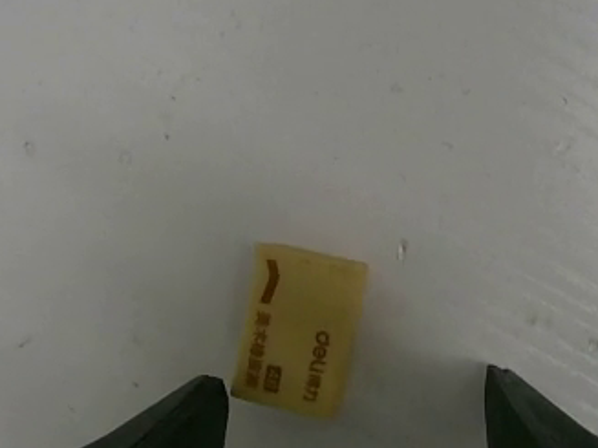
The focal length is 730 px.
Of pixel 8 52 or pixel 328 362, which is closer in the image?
pixel 328 362

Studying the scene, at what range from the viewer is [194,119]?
0.532 feet

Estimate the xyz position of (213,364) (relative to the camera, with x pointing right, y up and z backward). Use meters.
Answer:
(-0.019, -0.031, -0.161)

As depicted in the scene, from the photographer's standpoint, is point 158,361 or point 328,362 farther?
point 158,361

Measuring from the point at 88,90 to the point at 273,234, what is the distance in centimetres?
5.3

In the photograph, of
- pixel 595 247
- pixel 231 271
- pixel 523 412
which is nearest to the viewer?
pixel 523 412

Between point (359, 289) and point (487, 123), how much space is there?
0.04m

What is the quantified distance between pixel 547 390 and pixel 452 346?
0.02 m

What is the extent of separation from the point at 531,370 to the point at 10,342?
0.391ft

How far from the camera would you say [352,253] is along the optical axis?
6.01 inches

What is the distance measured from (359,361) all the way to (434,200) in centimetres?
3.7

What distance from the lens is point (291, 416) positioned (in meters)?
0.15

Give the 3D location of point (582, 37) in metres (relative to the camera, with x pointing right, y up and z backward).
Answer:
(0.056, 0.037, -0.140)

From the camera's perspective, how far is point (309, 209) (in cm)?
15.5

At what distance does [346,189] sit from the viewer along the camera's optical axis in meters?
0.15

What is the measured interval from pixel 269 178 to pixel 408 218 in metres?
0.03

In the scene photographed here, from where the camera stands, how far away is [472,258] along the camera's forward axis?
0.477 feet

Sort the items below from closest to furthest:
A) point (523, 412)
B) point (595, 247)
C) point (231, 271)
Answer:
point (523, 412)
point (595, 247)
point (231, 271)

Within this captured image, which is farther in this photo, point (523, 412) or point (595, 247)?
point (595, 247)

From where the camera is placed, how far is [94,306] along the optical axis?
0.17 metres

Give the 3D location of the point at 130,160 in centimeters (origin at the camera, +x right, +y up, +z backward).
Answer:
(-3.7, 1.4, -16.6)

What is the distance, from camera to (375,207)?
15.1cm

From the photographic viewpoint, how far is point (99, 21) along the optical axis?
0.552ft
